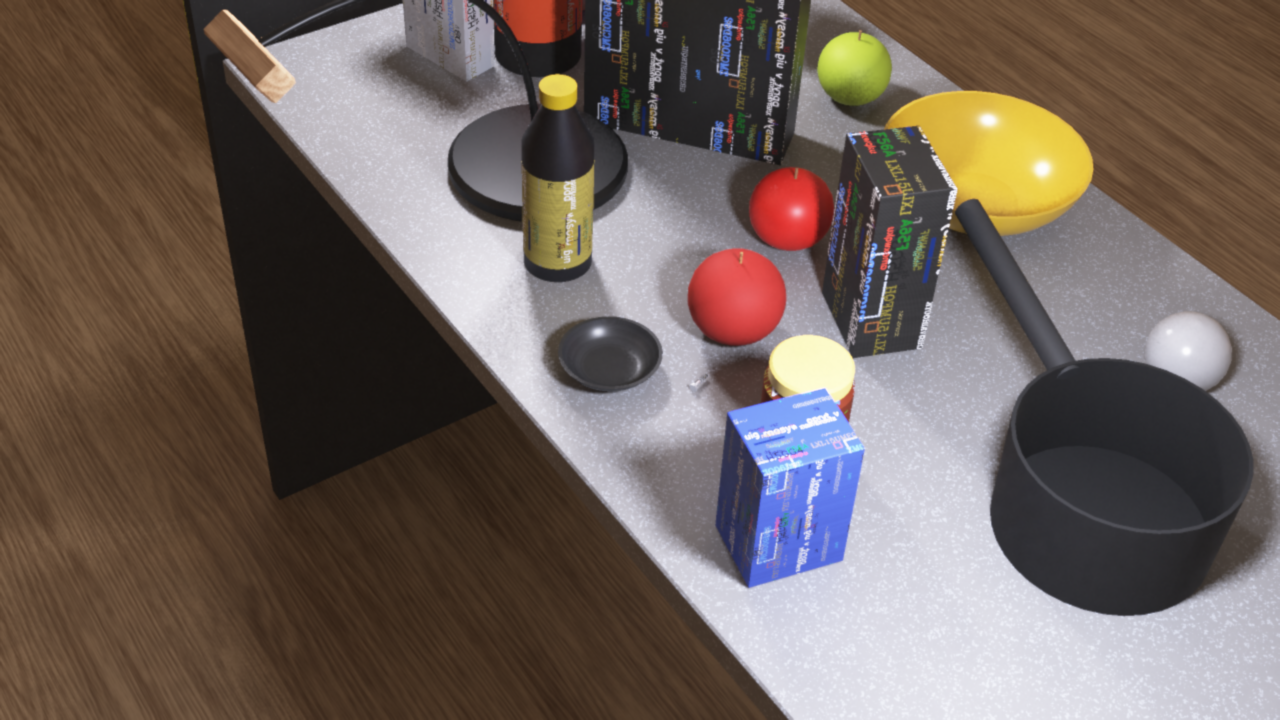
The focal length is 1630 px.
[request] is the bottle located at x=557, y=185 further away than 0.6 m from cam
[reply] Yep.
[request] is point x=504, y=167 further away than 3 m from cam
[reply] Nope.
[request] is the bowl located at x=610, y=353 further away than 3 m from cam
[reply] Nope.
[request] is point x=245, y=178 further away than 0.7 m from cam
[reply] Yep.
[request] is point x=929, y=237 further away than 2.4 m from cam
[reply] Nope.
[request] is the box located at x=787, y=486 further away than 0.8 m from cam
[reply] Yep.
[request] Is point x=515, y=499 or is point x=1204, y=394 the farther one from the camera?
[reply] point x=515, y=499
[request] how far away is point x=732, y=242 from the camera in this shot
[m] Number only.
[reply] 1.45
